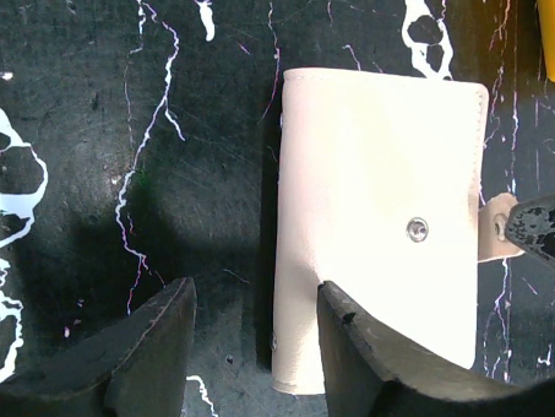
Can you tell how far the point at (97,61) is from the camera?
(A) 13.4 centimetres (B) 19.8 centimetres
A
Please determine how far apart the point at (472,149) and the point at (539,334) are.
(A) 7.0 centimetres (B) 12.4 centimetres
B
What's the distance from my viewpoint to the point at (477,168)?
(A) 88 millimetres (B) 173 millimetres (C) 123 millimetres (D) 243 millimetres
B
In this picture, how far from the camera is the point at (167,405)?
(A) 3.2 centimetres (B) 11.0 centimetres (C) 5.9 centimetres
B
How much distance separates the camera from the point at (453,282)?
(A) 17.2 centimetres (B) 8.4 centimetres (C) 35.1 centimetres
A
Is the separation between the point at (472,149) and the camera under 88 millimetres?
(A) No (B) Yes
A
